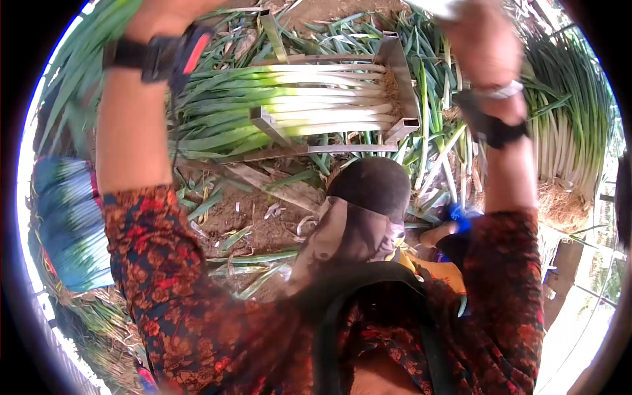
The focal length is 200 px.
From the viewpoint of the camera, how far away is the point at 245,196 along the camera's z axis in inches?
30.44

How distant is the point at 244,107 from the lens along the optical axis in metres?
0.509

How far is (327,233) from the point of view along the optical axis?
34.2 cm

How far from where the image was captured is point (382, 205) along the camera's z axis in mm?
301

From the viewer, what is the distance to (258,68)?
49.6 centimetres

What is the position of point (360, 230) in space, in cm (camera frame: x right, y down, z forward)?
(5.9, 4.3, 32.0)

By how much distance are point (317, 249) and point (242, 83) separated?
531mm

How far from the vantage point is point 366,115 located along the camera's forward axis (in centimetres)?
50.6

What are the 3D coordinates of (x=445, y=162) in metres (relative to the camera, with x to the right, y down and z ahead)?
(0.496, -0.165, 0.703)

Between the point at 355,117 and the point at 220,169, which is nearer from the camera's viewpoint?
the point at 355,117

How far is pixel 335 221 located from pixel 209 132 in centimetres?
46.7

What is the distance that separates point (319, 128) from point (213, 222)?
0.612 m

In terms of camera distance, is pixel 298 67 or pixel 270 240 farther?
pixel 270 240

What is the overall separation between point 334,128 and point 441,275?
492 millimetres

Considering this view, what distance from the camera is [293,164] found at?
0.753 meters

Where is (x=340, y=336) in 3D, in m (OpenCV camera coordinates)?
(0.017, 0.140, 0.178)

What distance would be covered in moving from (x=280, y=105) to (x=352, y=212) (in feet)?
1.294

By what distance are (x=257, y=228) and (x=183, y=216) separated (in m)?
0.616

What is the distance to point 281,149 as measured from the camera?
568 mm

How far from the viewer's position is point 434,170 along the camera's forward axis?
0.723m
